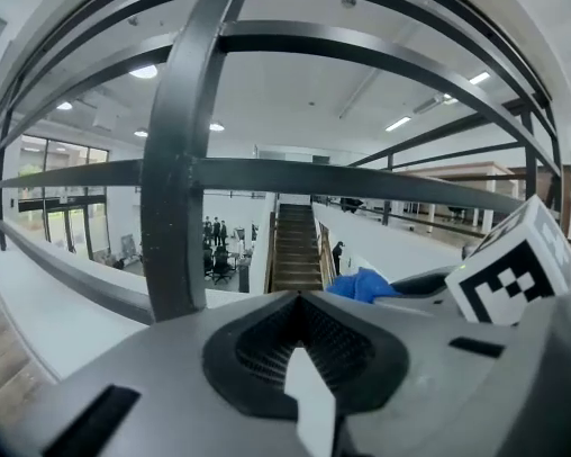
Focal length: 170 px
The picture puts the cloth at x=362, y=285 at a depth of 0.2 meters.
Taking depth into account, the cloth at x=362, y=285 and the point at x=345, y=88 are 5.3 meters apart.
The point at x=345, y=88 appears at a camera distance of 3.5 meters.
The point at x=290, y=253 lies at roughly 4.5 meters from the camera.
In the depth comparison of the point at x=301, y=122 and the point at x=322, y=277, the closer one is the point at x=322, y=277.
From the lens, the point at x=286, y=259 is about 4.4 meters away.
In camera coordinates, the point at x=262, y=62 has a depth of 2.8 meters.
The distance from the camera to the point at x=360, y=79 is 3.0 meters.
